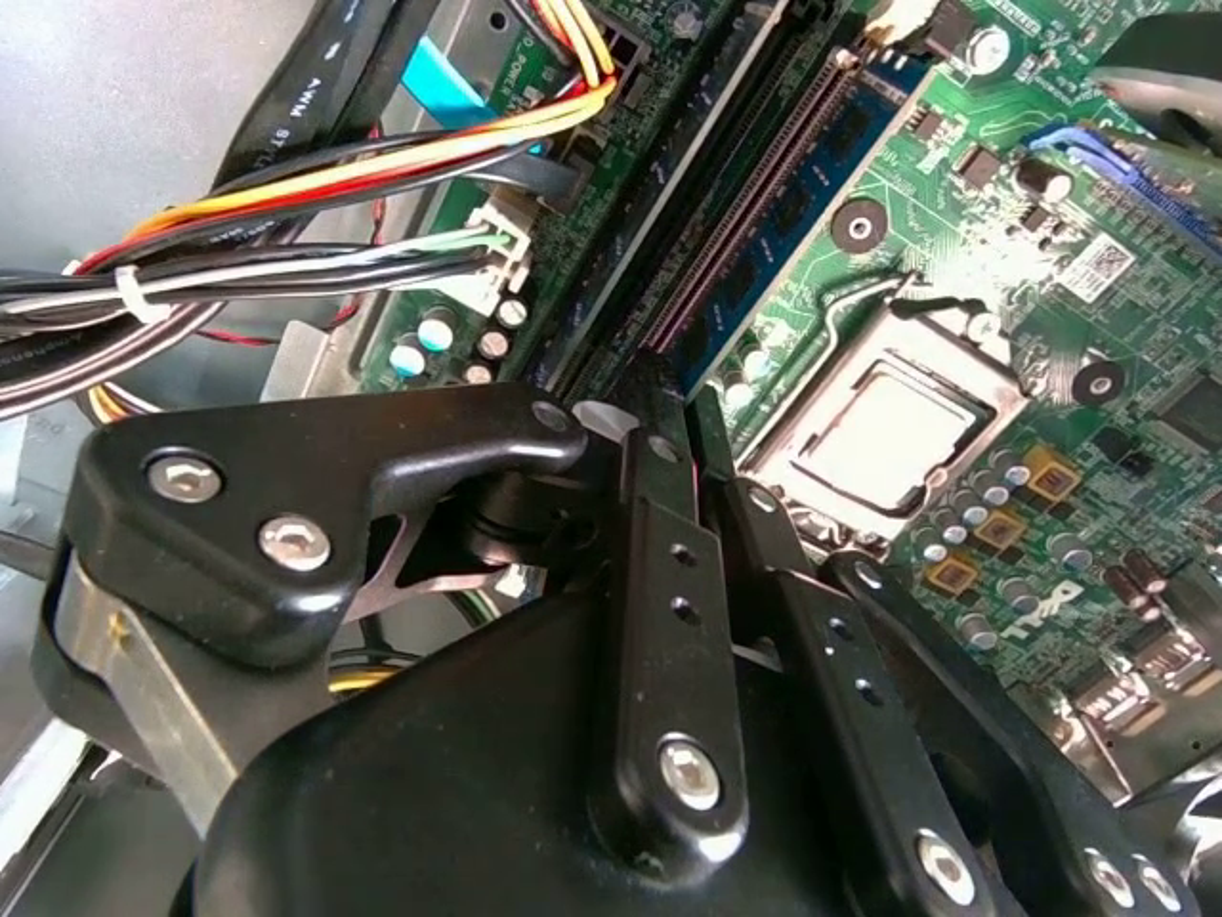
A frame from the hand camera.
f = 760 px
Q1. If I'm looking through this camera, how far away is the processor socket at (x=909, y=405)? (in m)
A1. 0.180m

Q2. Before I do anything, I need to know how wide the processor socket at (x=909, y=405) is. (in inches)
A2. 2.2in

